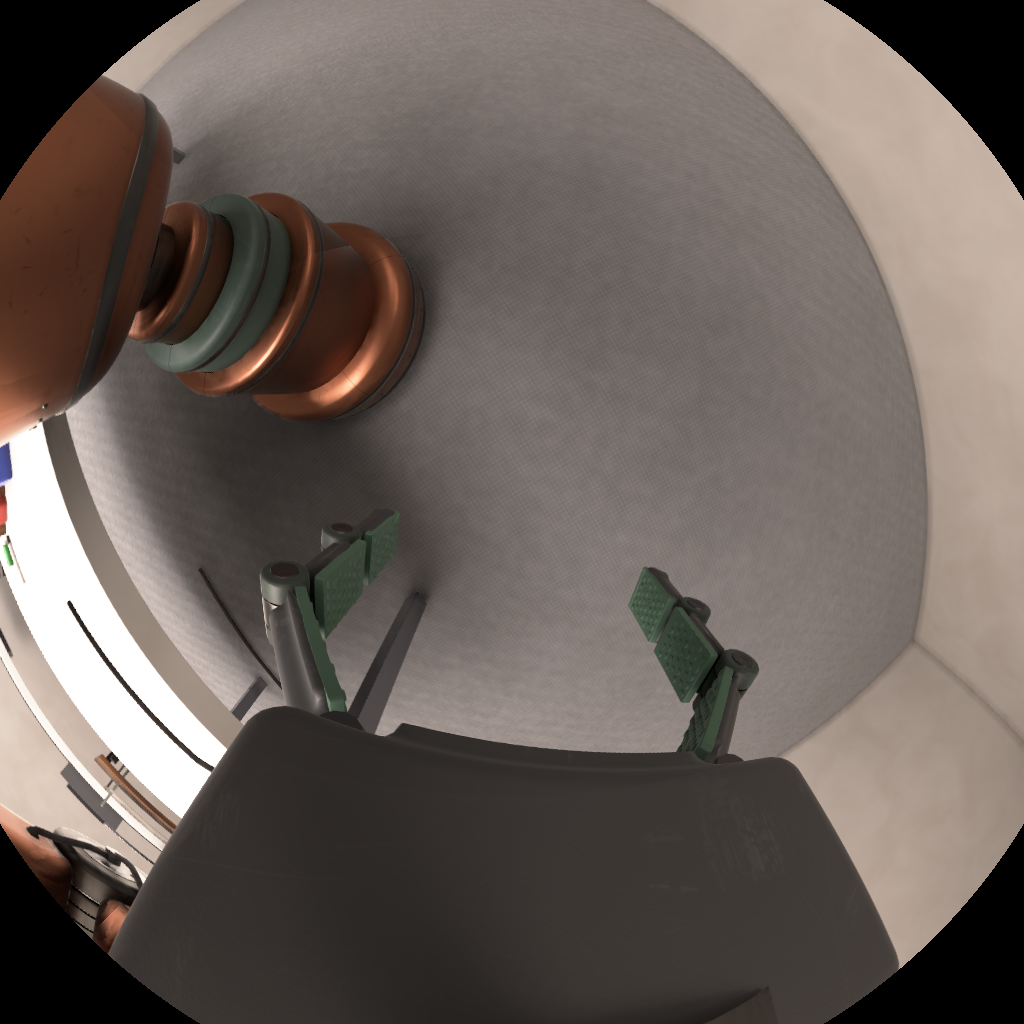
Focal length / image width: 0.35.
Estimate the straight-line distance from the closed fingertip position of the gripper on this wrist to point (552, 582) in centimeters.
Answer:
89.4

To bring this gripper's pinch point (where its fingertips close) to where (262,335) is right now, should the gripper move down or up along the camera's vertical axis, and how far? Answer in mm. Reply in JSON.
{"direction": "up", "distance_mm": 295}

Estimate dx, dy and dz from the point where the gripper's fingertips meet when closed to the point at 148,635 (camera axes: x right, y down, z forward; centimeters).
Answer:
(-46.0, 12.8, 10.1)

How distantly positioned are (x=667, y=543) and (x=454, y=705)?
93.4 centimetres

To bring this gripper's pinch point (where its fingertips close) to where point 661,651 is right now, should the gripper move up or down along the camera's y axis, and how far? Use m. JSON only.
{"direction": "down", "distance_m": 0.032}

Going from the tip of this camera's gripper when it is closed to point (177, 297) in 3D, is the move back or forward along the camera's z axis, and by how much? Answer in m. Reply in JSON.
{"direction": "forward", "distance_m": 0.078}

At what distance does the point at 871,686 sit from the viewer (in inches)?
49.67

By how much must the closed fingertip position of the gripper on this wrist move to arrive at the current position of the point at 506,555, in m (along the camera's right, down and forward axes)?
(-0.019, 0.096, 0.845)

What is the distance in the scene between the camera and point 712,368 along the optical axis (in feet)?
2.79

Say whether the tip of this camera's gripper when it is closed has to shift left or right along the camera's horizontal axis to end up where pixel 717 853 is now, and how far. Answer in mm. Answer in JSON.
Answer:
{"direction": "right", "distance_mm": 22}

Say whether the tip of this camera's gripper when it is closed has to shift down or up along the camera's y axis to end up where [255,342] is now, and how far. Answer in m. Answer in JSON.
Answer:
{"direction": "up", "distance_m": 0.287}

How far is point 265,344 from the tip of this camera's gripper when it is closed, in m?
0.53

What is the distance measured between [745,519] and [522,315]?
894mm

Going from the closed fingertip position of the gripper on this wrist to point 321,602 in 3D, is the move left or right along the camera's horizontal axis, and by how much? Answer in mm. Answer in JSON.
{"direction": "left", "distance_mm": 63}

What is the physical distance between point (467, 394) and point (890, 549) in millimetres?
1940

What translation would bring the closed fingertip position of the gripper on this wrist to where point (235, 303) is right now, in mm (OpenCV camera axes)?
(-366, -300, 151)

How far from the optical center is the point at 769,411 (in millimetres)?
877

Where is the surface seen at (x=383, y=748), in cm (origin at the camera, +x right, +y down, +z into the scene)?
(-1.6, 3.0, 3.7)

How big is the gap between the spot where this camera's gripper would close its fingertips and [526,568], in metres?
0.87

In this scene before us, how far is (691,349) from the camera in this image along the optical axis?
83.8 centimetres
